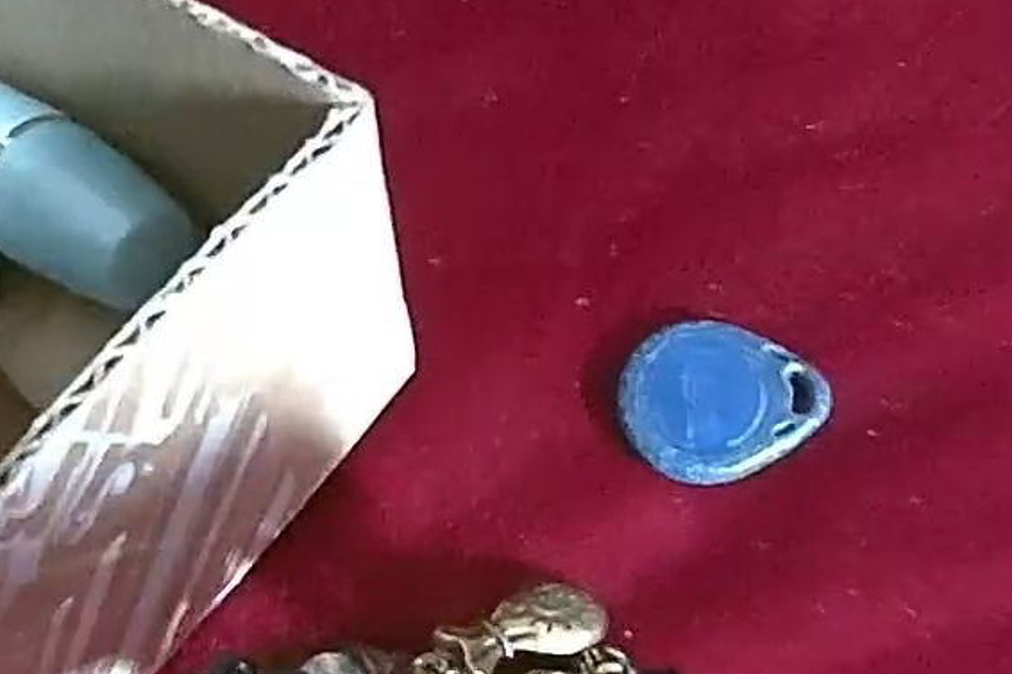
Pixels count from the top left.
If you index the photo as a matrix with rows counted from the top, does the pale blue bottle located at <11, 179> sit in a later row than the blue plastic key fob located at <717, 406>? No.
If a vertical crop line were drawn between the blue plastic key fob located at <717, 406> and the pale blue bottle located at <11, 179>, which side, right or left, should you keep to retain the pale blue bottle located at <11, 179>? Left.
Taking error as where the robot ended minus where it should be, in image x increasing rightward: if it should be at the pale blue bottle located at <11, 179> but ended at the blue plastic key fob located at <717, 406>, is the error positive or negative? Positive.
Suppose the image were accidentally flipped top-to-bottom. On which side of centre would the corrugated cardboard box located at <136, 483> then be, left or right? Left.
